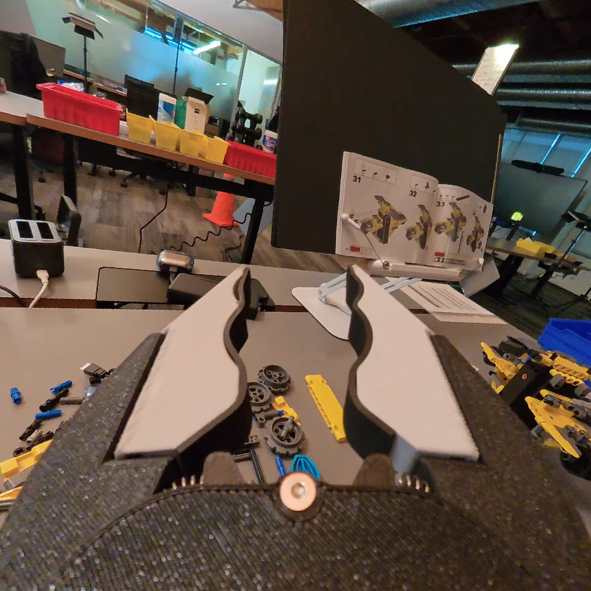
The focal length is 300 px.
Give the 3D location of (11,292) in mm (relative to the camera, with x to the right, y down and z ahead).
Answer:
(-316, -3, 346)

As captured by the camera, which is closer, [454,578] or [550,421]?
[454,578]

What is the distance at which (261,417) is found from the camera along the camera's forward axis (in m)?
0.30

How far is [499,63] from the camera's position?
2.00 meters

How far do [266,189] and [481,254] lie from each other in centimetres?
139.8

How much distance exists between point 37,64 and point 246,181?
1.96 m

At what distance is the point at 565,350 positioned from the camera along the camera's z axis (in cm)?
55.5

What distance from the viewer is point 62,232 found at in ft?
1.35

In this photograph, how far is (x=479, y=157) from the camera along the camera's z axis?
51.6 cm

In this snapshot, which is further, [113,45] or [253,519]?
[113,45]

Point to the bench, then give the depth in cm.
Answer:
(0,348), 28.8 cm

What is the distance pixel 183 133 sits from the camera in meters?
1.44

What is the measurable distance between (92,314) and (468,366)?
40.4 centimetres

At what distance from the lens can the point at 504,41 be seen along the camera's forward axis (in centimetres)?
434.1

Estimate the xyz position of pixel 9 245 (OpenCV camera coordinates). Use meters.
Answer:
(-0.402, -0.070, 0.438)

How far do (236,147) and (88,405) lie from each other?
5.532 feet

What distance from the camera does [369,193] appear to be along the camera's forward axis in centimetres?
39.6
